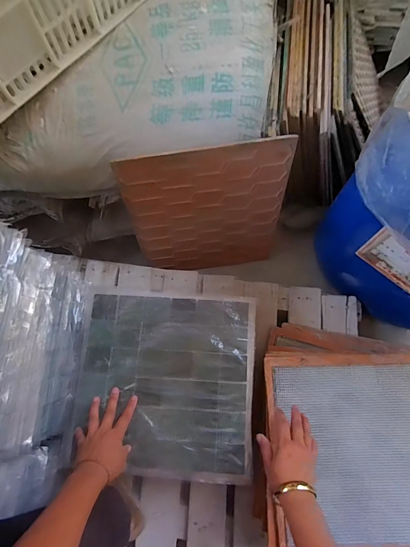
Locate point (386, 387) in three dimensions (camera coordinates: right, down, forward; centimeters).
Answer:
(36.1, 22.8, 59.8)

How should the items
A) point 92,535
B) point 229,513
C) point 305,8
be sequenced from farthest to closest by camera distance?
point 305,8, point 229,513, point 92,535

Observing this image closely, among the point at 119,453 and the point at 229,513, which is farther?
the point at 229,513

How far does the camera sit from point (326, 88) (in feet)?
2.330

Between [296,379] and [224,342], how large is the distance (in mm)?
163

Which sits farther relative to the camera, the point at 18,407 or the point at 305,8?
the point at 305,8

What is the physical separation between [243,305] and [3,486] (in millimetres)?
502

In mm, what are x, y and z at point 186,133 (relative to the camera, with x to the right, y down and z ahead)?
(-34, -252, 590)

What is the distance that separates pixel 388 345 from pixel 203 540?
2.025 feet

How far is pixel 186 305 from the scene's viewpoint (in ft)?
2.060

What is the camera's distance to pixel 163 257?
0.858m

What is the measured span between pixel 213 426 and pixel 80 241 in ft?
1.973

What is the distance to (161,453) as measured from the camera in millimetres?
528

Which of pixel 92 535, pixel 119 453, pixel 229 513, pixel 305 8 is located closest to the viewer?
pixel 119 453

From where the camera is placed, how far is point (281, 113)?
684 mm

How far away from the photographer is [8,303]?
479 millimetres

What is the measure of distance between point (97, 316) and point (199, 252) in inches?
13.51

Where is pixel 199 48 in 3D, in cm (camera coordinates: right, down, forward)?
(-1.0, -39.1, 58.0)

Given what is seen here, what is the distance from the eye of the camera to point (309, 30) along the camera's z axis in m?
0.768

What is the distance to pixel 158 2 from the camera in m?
0.598

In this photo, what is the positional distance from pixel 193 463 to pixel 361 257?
528 mm

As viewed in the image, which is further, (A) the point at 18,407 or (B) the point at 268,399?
(B) the point at 268,399

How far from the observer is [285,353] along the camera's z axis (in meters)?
0.643
